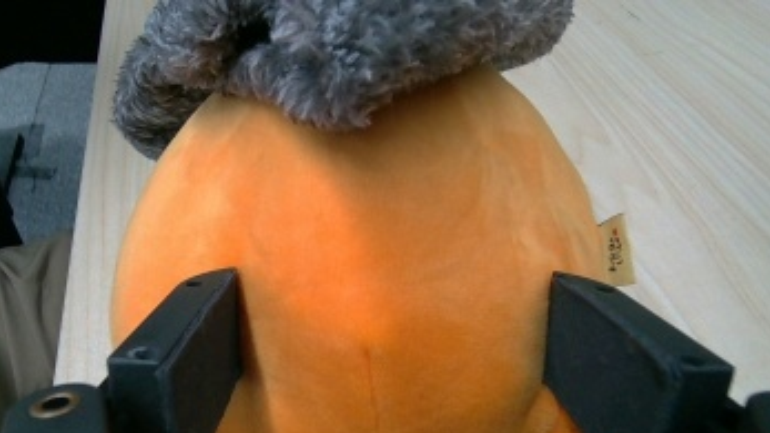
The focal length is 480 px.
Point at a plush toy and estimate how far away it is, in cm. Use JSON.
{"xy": [365, 176], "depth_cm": 8.6}
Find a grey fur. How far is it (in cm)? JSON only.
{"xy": [318, 56], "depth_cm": 8.1}
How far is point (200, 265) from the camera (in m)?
0.091
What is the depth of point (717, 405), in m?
0.062
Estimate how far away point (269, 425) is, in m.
0.086
